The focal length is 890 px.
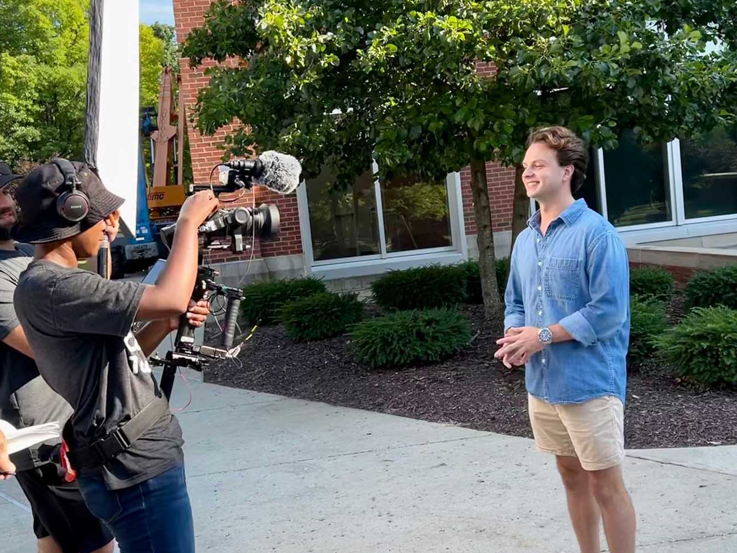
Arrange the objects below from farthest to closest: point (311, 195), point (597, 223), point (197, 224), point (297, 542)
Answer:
point (311, 195) → point (297, 542) → point (597, 223) → point (197, 224)

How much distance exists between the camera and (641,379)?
663cm

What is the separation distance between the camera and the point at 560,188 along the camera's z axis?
3439 millimetres

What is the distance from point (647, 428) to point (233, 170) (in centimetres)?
362

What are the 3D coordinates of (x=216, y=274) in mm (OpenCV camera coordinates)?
(-515, -6, 3020)

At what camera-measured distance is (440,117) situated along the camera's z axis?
718 cm

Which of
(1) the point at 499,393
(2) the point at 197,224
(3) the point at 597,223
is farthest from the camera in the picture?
(1) the point at 499,393

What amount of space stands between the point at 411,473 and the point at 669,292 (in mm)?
5364

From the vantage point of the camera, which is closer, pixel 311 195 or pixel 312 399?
pixel 312 399

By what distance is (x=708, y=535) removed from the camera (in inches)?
155

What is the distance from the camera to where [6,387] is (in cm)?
296

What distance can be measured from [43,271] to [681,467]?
3.67 meters

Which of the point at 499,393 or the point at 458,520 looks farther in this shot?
the point at 499,393

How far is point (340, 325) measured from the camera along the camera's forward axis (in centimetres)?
936

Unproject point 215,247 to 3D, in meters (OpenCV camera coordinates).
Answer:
(-0.50, -0.09, 2.89)

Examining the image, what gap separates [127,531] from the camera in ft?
8.28

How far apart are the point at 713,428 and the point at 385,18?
3.91m

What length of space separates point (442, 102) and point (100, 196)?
15.4 ft

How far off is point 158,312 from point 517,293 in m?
1.82

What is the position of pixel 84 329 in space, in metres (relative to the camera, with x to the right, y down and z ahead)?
(-0.75, 0.14, 2.36)

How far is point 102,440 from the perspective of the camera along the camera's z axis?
8.03 feet

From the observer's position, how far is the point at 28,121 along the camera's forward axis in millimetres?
34079

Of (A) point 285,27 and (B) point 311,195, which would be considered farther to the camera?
(B) point 311,195
